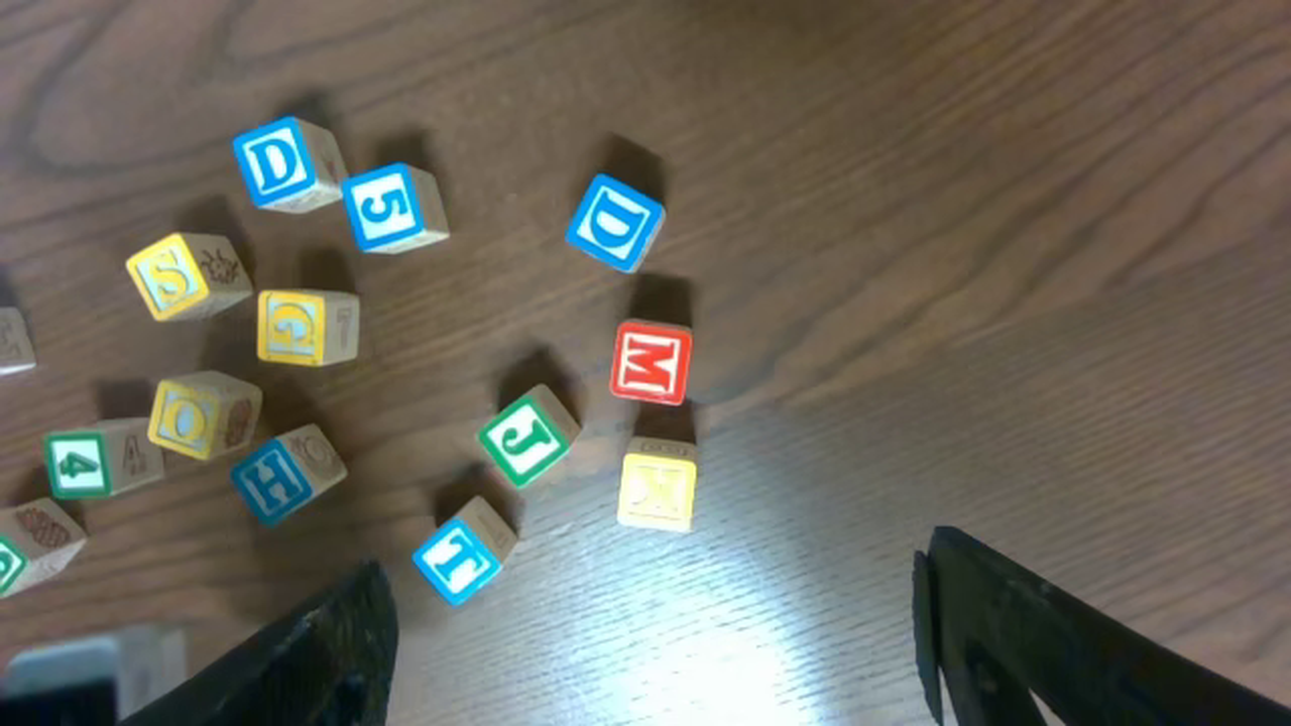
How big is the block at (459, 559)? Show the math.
Actual size ≈ 4.1 cm
Endpoints: (433, 586), (501, 517)
Size in pixels = √((501 − 433)² + (586 − 517)²) = 97 px
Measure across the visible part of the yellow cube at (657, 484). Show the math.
Actual size ≈ 3.1 cm
Endpoints: (621, 480), (695, 489)
Size in pixels = √((695 − 621)² + (489 − 480)²) = 75 px
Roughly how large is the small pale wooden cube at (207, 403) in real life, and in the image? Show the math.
Actual size ≈ 3.9 cm
Endpoints: (190, 456), (217, 374)
Size in pixels = √((217 − 190)² + (456 − 374)²) = 86 px
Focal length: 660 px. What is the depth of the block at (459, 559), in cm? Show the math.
Depth = focal length × actual size ÷ size in pixels = 660 × 4.1 ÷ 97 = 27.9 cm
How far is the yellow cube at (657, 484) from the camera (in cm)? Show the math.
Depth = focal length × actual size ÷ size in pixels = 660 × 3.1 ÷ 75 = 27.3 cm
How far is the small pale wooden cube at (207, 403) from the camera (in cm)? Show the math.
Depth = focal length × actual size ÷ size in pixels = 660 × 3.9 ÷ 86 = 29.9 cm
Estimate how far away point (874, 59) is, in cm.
27.5
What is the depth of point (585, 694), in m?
0.320
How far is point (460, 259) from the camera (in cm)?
30.0
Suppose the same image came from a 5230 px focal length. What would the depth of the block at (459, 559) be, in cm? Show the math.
Depth = focal length × actual size ÷ size in pixels = 5230 × 4.1 ÷ 97 = 221.1 cm
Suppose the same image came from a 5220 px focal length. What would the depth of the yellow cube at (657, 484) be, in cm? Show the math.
Depth = focal length × actual size ÷ size in pixels = 5220 × 3.1 ÷ 75 = 215.8 cm
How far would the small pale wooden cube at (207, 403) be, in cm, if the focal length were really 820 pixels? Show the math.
Depth = focal length × actual size ÷ size in pixels = 820 × 3.9 ÷ 86 = 37.2 cm
